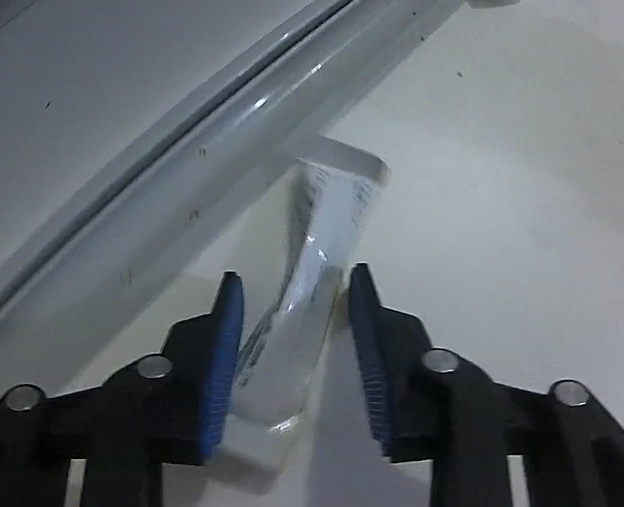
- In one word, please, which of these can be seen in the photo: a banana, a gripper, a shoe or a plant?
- Gripper
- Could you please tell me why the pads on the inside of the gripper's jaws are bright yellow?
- They're actually blue, not yellow.
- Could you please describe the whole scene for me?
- A gripper with two dark jaws and blue inner pads is reaching over a smooth, pale surface. Between and just beyond the jaws lies a slim, whitish packet with a shiny, wrinkled look and some dark printing. A raised, glossy pale edge runs diagonally across the upper left, and a few small dark specks are scattered about.
- is the point located at (325, 61) nearer to camera compared to point (351, 191)
- nope
- What is the distance between the camera and the point located at (540, 247)? In cm, please.
- 13.6 centimeters
